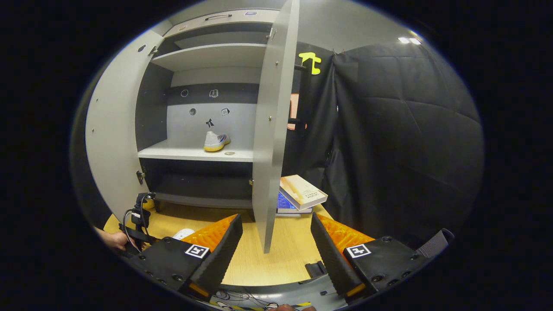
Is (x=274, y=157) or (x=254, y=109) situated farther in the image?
(x=254, y=109)

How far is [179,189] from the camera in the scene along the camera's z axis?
47.6cm

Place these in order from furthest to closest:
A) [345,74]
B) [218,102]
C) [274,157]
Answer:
1. [345,74]
2. [218,102]
3. [274,157]

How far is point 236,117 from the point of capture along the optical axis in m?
0.62

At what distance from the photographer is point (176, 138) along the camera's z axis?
580 millimetres

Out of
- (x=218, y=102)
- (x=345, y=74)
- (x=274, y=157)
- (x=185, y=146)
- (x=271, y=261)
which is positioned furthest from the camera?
(x=345, y=74)

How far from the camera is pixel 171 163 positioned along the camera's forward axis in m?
0.59

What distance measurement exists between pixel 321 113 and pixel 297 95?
25.1cm

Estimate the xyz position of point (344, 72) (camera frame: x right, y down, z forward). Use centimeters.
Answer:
(52.2, -76.0, 77.8)

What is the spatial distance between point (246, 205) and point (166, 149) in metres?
0.40

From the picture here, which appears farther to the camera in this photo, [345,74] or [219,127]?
[345,74]

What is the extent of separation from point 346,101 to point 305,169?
69.1 cm

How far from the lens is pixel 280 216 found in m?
0.60

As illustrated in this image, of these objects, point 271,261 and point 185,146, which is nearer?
point 271,261

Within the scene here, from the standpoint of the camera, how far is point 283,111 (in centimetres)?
15.3

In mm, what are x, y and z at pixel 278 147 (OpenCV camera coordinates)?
(1, -15, 167)

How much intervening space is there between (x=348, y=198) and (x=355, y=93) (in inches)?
33.74

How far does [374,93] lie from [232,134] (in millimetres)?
848

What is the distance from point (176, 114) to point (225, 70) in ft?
1.16

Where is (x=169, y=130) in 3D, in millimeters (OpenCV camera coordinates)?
(-566, -167, 550)

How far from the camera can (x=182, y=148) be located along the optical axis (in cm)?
45.4

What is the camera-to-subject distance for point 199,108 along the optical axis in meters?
0.56

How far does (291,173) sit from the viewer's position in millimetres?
1108
